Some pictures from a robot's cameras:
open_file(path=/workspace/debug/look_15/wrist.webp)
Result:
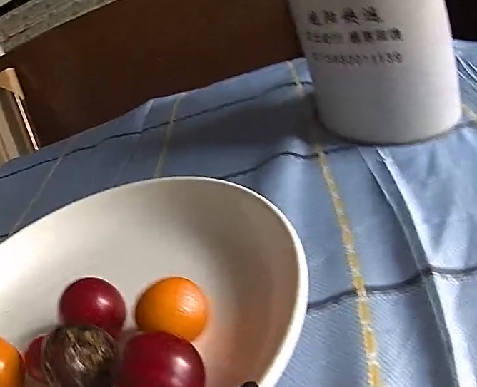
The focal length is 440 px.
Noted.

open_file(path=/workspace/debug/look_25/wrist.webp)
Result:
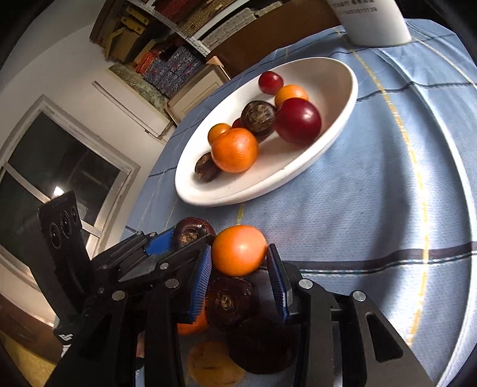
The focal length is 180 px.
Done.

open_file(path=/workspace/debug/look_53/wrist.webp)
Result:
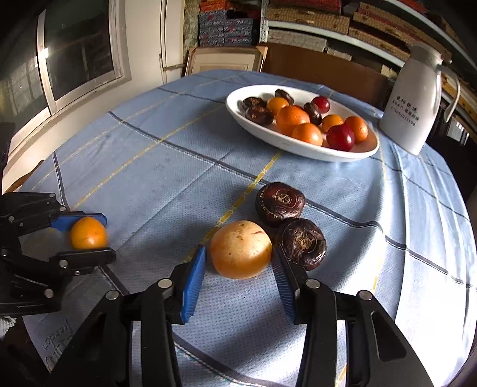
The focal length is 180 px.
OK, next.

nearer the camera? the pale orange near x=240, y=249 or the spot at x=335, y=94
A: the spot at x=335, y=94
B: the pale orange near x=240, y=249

B

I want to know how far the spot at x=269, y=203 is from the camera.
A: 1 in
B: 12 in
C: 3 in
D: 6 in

D

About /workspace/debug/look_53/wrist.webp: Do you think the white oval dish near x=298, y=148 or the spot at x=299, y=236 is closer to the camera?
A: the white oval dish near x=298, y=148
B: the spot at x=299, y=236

B

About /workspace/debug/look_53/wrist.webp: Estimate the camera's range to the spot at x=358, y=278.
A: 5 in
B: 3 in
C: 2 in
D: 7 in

A

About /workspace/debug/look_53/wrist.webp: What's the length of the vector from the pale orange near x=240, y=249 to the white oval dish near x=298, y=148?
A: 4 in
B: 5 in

B

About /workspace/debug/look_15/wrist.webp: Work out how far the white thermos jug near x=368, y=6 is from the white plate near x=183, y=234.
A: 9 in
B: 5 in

A

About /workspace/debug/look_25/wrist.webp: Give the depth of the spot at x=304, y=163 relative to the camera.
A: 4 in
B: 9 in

A

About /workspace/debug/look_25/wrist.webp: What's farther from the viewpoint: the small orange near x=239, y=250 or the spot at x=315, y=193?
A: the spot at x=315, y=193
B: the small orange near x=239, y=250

A

